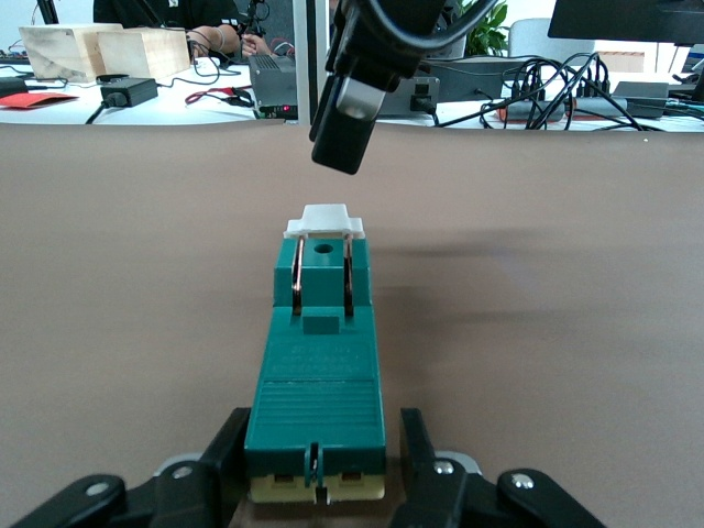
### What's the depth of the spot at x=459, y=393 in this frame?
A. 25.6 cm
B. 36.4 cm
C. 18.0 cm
C

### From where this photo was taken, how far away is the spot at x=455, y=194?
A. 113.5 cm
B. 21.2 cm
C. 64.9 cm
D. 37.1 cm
D

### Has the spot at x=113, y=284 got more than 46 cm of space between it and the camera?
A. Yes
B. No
B

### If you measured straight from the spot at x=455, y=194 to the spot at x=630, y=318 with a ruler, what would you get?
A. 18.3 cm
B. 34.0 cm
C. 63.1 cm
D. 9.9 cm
A

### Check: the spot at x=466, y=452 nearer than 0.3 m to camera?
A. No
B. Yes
B

